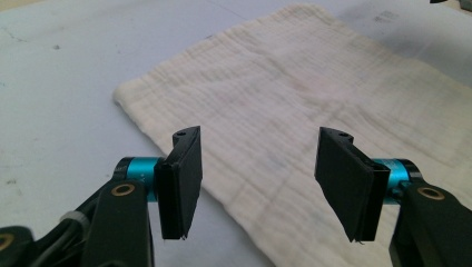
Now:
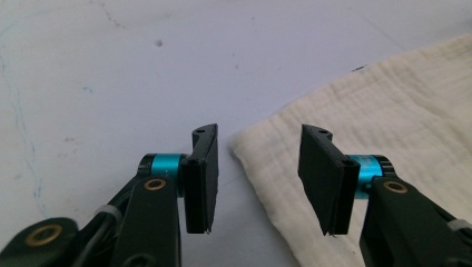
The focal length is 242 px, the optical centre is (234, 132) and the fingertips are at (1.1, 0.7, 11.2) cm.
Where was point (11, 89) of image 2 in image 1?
out of view
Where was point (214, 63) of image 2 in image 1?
[101, 53]
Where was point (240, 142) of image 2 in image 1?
[118, 92]
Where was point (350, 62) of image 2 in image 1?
[202, 34]
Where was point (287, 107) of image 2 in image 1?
[154, 68]
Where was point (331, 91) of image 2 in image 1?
[187, 54]
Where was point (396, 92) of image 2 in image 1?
[237, 46]
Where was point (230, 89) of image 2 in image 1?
[113, 65]
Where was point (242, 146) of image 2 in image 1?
[119, 95]
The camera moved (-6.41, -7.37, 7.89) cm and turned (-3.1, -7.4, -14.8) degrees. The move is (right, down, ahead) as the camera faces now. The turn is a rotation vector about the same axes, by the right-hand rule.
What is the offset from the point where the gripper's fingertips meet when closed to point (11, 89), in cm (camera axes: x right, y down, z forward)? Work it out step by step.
In image 1: out of view, so can't triangulate
Depth ≈ 13.9 cm
Right of the camera ≈ -13.0 cm
Down from the camera ≈ -2.5 cm
Offset = (right, down, depth) - fingertips = (-13.0, -2.5, 13.9) - (1.1, 0.7, 11.2) = (-14.1, -3.2, 2.7) cm
Between the fingers? no
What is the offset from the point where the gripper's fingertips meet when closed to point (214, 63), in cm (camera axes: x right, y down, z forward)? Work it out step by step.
In image 1: (101, 53)
Lens distortion: small
Corrected for the turn = (101, 53) rotated by (3.1, 7.4, 14.8) degrees = (161, 16)
Shift in x = 161 - 214 = -53 px
Pixels from centre = 161 - 234 = -73 px
Depth = (focal length * move right - pixels from centre * move ahead) / shift = (242 * (-6.41) - (-73) * 7.89) / (-53) = (-1551.22 - (-575.97)) / (-53) = -975.25 / (-53) = 18.4 cm
Right of the camera = (x - centre x) * depth / focal length = (214 - 234) * 18.4 / 242 = -1.5 cm
Down from the camera = (y - centre y) * depth / focal length = (63 - 132) * 18.4 / 242 = -5.2 cm
Offset = (right, down, depth) - fingertips = (-1.5, -5.2, 18.4) - (1.1, 0.7, 11.2) = (-2.6, -5.9, 7.2) cm
Between the fingers? no
